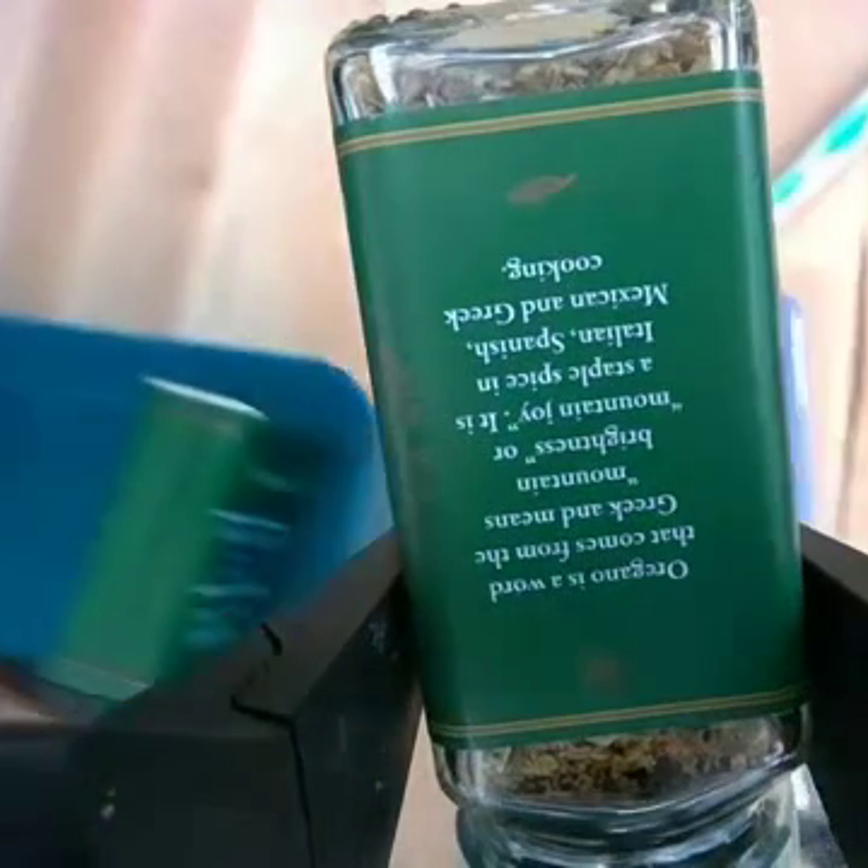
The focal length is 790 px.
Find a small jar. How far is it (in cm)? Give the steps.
Pixel: (553, 121)
Endpoints: (388, 453), (785, 420)
Span in pixels = sqrt((785 - 388)^2 + (453 - 420)^2) = 398 px
Real span ≈ 4.0 cm
Distance = focal length * real span / span in pixels = 790 * 4.0 / 398 = 7.9 cm
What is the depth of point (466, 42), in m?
0.07
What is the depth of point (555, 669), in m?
0.08
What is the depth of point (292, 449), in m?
0.20
